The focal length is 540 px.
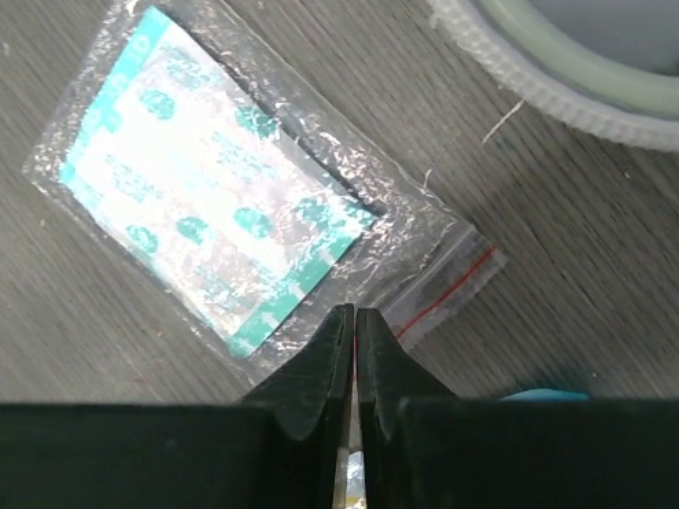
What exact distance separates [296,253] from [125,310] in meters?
0.071

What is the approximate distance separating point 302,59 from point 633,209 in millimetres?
96

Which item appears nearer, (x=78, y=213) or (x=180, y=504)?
(x=180, y=504)

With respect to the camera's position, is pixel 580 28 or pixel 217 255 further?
pixel 217 255

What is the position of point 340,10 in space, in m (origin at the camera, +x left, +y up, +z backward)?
(0.000, 0.065, -0.142)

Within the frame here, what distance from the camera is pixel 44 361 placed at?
0.207 metres

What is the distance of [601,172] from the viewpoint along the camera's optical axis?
0.134 m

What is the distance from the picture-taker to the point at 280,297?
0.166 meters

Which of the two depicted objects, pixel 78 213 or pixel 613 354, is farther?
pixel 78 213

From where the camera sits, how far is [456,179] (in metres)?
0.145

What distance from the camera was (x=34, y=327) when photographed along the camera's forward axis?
204 mm

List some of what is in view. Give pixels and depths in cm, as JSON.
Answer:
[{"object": "kit", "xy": [549, 70], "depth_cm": 5.8}, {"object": "bag", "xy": [218, 207], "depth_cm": 16.4}]

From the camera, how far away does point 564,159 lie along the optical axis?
0.136m

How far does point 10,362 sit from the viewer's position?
0.213 m

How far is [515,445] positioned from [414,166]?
0.120m

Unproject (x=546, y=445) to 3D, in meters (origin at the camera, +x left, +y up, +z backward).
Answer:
(-0.013, -0.012, -0.033)

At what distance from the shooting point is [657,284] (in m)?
0.137
